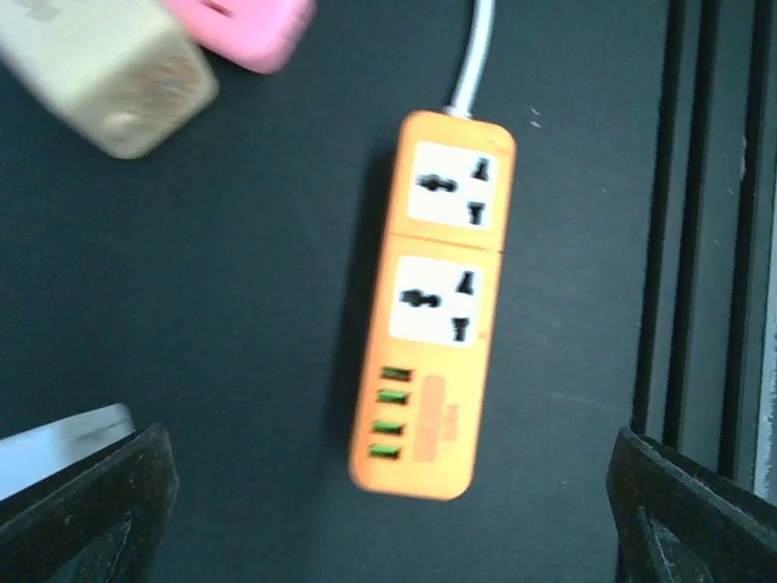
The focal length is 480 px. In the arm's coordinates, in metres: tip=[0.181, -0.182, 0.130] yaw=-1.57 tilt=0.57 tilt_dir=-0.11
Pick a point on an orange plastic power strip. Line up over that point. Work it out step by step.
Orange plastic power strip: at (414, 443)
Where the gripper would land: (377, 406)
Error right in the picture ≈ 0.015 m
Error up in the picture ≈ -0.015 m
Picture right, in the arm's axes = (cos(yaw), sin(yaw)) = (cos(-1.57), sin(-1.57)) = (0.001, -1.000)
Picture up, in the arm's axes = (-sin(yaw), cos(yaw)) = (1.000, 0.001)
Move = error right × picture right + error up × picture up = 0.015 × (0.001, -1.000) + (-0.015) × (1.000, 0.001) = (-0.015, -0.015) m
Target = tip + move = (0.181, -0.182) + (-0.015, -0.015) = (0.166, -0.197) m
Distance to move = √((-0.015)² + (-0.015)²) = 0.021 m
Already lined up (within 0.02 m)? 0.021 ≥ 0.02, so no
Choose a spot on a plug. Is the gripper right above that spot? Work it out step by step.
Plug: at (114, 67)
Where the gripper would land: (377, 406)
Error right in the picture ≈ -0.098 m
Error up in the picture ≈ 0.124 m
Picture right, in the arm's axes = (cos(yaw), sin(yaw)) = (cos(-1.57), sin(-1.57)) = (0.001, -1.000)
Picture up, in the arm's axes = (-sin(yaw), cos(yaw)) = (1.000, 0.001)
Move = error right × picture right + error up × picture up = -0.098 × (0.001, -1.000) + 0.124 × (1.000, 0.001) = (0.124, 0.098) m
Target = tip + move = (0.181, -0.182) + (0.124, 0.098) = (0.305, -0.084) m
Distance to move = √(0.124² + 0.098²) = 0.158 m
Lined up (within 0.02 m)? 0.158 ≥ 0.02, so no
